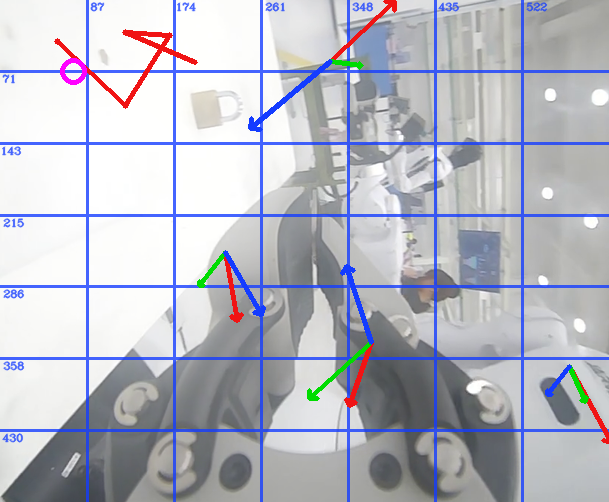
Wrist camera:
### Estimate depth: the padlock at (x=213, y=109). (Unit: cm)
Looks like 44 centimeters.

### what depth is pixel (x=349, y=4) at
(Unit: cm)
419 centimeters or so.

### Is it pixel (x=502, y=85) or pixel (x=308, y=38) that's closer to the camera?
Pixel (x=308, y=38), by the look of it.

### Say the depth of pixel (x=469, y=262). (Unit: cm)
Looks like 493 centimeters.

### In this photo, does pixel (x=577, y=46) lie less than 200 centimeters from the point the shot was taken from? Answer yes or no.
No.

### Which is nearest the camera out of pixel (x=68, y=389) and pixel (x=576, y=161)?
Pixel (x=68, y=389), I think.

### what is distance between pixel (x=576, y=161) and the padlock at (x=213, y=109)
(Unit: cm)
507 centimeters

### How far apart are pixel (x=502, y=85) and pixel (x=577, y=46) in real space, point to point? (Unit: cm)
100 centimeters or so.

